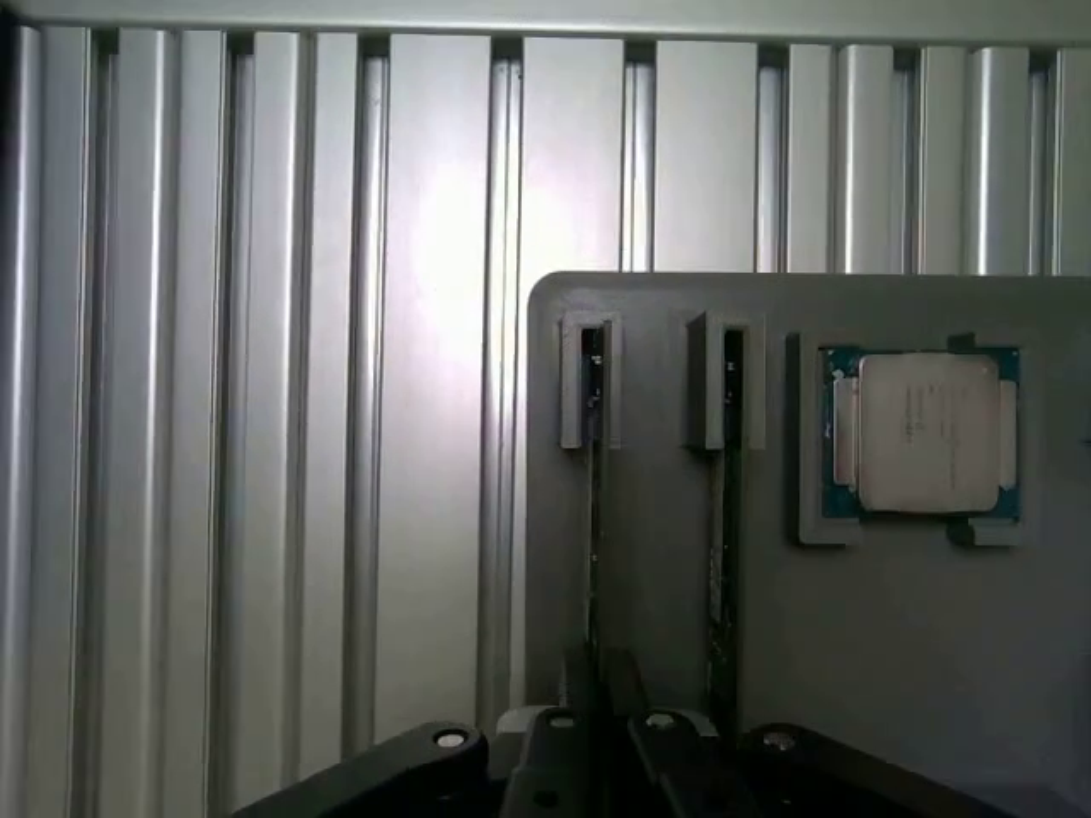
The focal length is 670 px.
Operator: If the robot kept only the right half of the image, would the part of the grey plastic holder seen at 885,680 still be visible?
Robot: Yes.
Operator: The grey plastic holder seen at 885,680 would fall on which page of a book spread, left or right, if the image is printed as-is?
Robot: Right.
